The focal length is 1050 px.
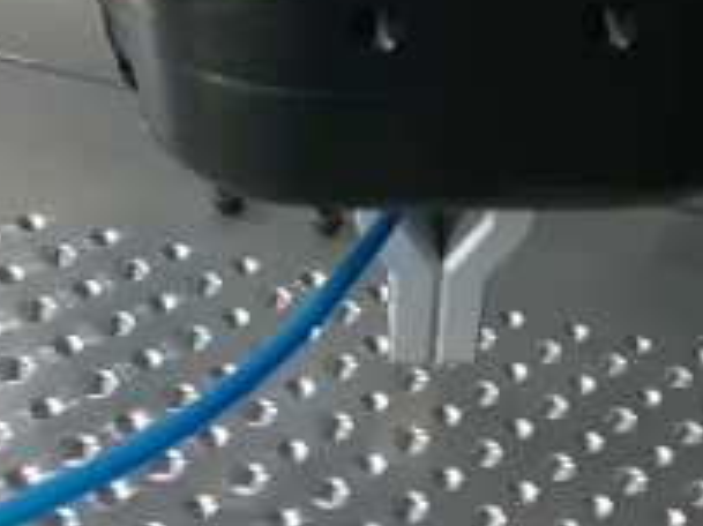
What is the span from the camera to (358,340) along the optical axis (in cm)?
28.8

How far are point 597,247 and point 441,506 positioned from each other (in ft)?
0.39

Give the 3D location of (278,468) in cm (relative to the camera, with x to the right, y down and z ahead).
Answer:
(-1.8, 5.0, 25.4)

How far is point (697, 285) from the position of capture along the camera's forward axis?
13.26 inches

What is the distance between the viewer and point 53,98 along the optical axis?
32.9cm

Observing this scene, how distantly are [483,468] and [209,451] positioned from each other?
0.07 meters

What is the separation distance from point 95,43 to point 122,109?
0.04 meters

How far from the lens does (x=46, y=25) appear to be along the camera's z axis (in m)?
0.35

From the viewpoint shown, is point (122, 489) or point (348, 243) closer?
point (122, 489)

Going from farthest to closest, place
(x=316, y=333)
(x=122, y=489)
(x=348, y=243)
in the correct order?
1. (x=348, y=243)
2. (x=316, y=333)
3. (x=122, y=489)

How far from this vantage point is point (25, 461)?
9.44 inches

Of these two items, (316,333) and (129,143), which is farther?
(129,143)

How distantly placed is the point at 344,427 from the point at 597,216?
0.13 m

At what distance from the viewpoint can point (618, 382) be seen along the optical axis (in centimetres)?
29.9

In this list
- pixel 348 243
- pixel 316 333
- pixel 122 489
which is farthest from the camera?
pixel 348 243

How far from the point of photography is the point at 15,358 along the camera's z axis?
259 millimetres

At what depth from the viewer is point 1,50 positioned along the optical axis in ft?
1.11

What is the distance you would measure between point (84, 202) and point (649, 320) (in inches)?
6.76

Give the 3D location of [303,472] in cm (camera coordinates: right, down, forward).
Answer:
(-1.2, 5.1, 25.5)

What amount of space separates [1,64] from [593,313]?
0.658 feet

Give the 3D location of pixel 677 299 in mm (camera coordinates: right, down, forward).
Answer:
(102, 11, 330)

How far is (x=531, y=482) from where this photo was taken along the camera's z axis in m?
0.27
